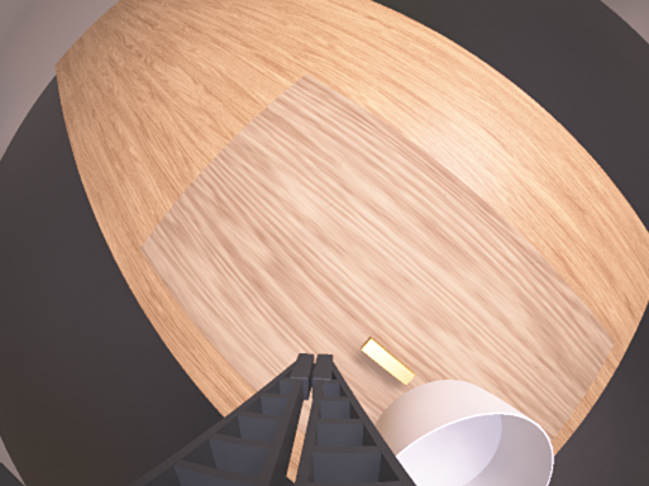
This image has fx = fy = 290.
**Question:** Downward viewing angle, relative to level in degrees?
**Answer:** 76

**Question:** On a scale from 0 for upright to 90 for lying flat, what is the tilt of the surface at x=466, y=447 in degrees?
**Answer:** 90

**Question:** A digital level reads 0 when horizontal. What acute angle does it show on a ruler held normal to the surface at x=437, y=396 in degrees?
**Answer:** 1

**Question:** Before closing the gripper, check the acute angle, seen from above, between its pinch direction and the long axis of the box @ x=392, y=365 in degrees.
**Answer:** 40

